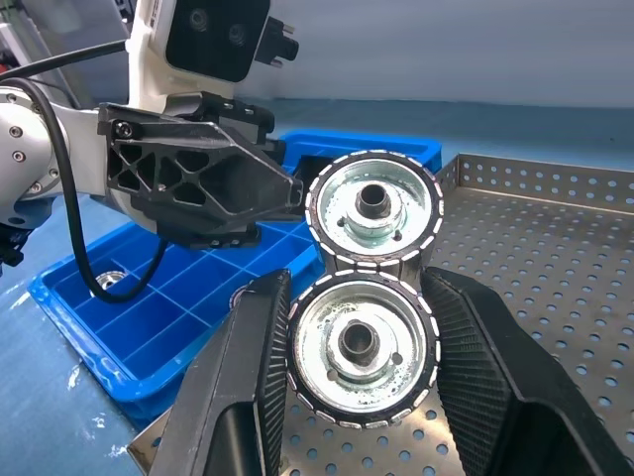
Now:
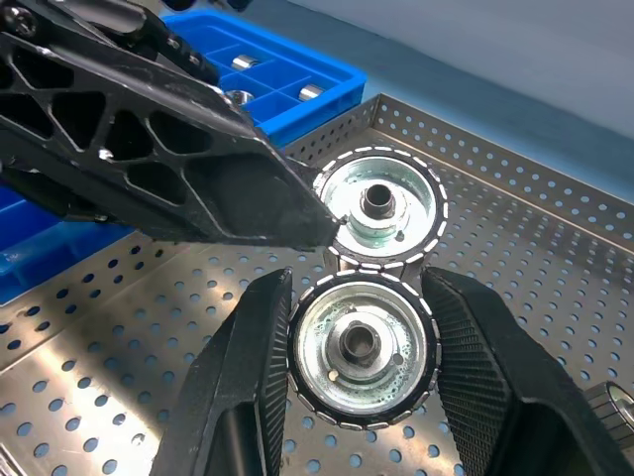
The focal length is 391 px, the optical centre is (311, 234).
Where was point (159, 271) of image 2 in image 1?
hidden
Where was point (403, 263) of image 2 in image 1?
moved
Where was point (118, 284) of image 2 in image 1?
hidden
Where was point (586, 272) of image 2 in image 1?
out of view
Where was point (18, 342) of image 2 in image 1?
hidden
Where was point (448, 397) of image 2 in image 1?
on the gripper
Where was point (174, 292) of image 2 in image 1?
hidden
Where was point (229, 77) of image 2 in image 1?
hidden
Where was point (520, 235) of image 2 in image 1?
out of view
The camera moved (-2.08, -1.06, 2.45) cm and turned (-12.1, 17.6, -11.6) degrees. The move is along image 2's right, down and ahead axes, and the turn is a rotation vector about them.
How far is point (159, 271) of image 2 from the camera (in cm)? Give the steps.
Same point in image 1: hidden, so can't triangulate
Estimated depth ≈ 27.4 cm
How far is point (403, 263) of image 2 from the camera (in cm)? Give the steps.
Same point in image 1: it moved, so can't triangulate
Estimated depth ≈ 9.7 cm
